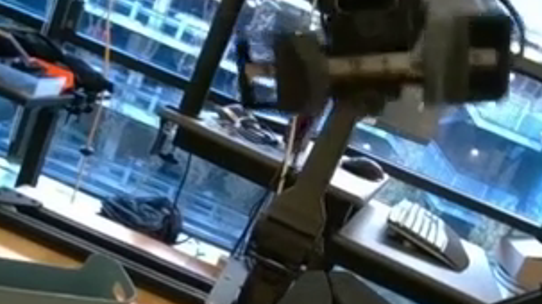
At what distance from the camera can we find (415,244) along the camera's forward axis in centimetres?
122.0

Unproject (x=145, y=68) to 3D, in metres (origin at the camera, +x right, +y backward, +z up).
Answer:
(-0.745, -3.500, 0.490)

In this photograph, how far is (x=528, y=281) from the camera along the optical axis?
304.6cm

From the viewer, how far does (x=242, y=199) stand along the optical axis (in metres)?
3.345

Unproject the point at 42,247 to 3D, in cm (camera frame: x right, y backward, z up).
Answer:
(-27.9, -69.7, -11.7)

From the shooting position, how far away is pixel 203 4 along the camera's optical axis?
3455 mm

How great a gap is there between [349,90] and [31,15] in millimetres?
3480

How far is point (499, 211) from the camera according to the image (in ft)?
11.341

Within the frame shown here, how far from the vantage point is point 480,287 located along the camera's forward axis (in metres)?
1.147

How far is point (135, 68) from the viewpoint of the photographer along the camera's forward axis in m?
3.509

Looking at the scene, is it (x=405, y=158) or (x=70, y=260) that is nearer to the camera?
(x=70, y=260)

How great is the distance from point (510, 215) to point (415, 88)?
3.334 metres

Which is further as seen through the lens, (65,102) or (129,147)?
(129,147)

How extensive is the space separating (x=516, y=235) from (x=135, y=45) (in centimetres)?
254.9

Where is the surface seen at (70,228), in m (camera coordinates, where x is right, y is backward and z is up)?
(-0.263, -0.754, -0.100)

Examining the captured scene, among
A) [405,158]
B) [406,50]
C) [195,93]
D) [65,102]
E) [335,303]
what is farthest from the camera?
[405,158]

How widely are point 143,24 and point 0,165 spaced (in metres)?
1.158

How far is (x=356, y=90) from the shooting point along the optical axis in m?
0.443

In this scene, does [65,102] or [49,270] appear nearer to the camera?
[49,270]

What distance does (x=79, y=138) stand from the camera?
3.373m

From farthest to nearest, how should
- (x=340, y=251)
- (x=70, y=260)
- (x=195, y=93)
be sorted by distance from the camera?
1. (x=195, y=93)
2. (x=340, y=251)
3. (x=70, y=260)

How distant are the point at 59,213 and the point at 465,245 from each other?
107.3cm

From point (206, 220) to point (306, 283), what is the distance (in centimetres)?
331.8
